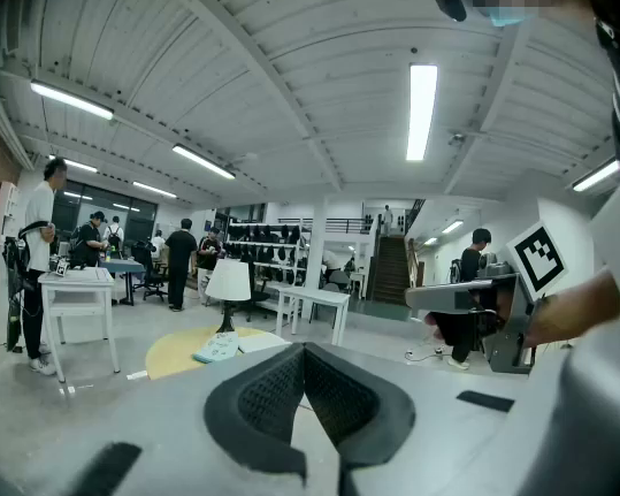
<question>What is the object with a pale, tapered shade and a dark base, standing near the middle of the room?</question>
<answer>It is a table lamp.</answer>
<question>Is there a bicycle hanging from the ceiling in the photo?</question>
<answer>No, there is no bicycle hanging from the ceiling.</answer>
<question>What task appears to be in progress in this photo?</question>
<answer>Operating hand-held grippers in a workshop</answer>
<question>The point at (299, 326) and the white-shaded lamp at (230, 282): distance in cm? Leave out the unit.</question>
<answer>261</answer>
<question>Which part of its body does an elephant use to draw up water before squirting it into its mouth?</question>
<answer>An elephant uses its trunk to draw up water.</answer>
